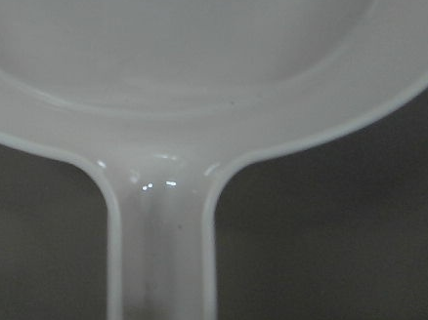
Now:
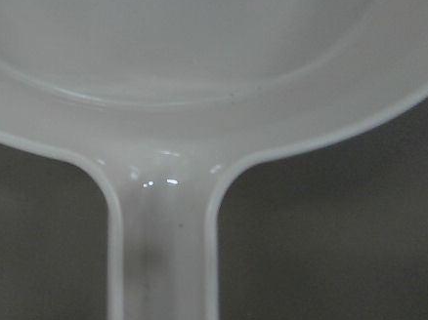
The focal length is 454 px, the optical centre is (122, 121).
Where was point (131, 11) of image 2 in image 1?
out of view
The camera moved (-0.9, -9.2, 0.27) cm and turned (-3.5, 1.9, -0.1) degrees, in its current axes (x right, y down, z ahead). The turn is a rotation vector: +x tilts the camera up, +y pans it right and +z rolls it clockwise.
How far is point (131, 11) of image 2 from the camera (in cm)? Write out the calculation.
In image 1: out of view, so can't triangulate
Depth by eye ~ 18.8 cm
